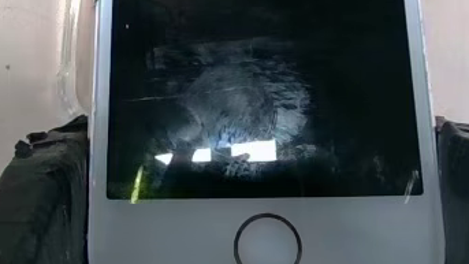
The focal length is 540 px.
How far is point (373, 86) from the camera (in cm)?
8.7
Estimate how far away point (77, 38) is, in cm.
10.9
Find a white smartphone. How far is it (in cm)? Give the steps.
Pixel: (265, 162)
Edges: (97, 35), (421, 35)
Span in pixels = 421 - 97 = 324 px
Real span ≈ 5.3 cm
Distance from the camera = focal length · real span / span in pixels = 540 · 5.3 / 324 = 8.8 cm
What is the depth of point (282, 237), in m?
0.080
